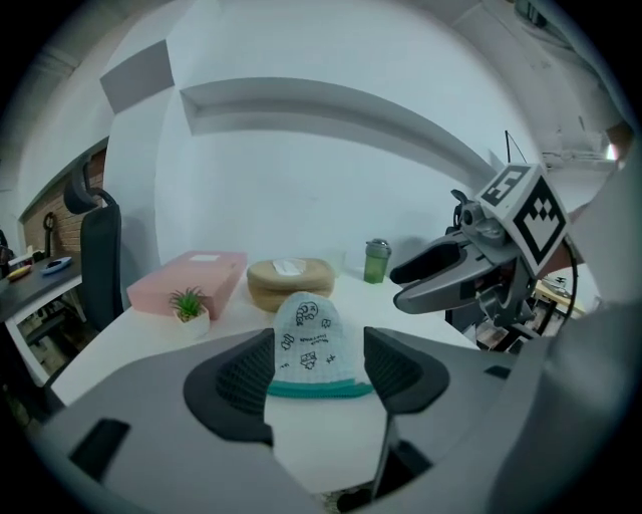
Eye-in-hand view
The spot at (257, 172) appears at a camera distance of 0.554 meters.
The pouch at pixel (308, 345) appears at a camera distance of 0.222 meters.
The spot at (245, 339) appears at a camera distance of 0.069 meters.
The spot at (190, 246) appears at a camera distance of 0.582 meters.
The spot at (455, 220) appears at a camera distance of 0.566 meters.
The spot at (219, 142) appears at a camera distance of 0.484 meters.
